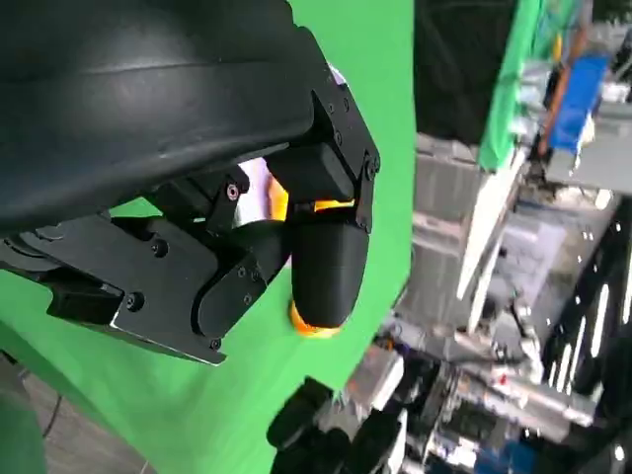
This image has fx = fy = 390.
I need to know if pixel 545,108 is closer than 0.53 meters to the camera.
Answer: no
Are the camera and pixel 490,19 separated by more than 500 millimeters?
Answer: yes
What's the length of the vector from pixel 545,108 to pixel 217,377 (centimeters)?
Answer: 108.4 centimeters
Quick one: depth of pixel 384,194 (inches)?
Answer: 25.0 inches
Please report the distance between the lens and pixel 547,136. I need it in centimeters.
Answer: 106.4 centimeters
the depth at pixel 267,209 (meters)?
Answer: 0.369 meters
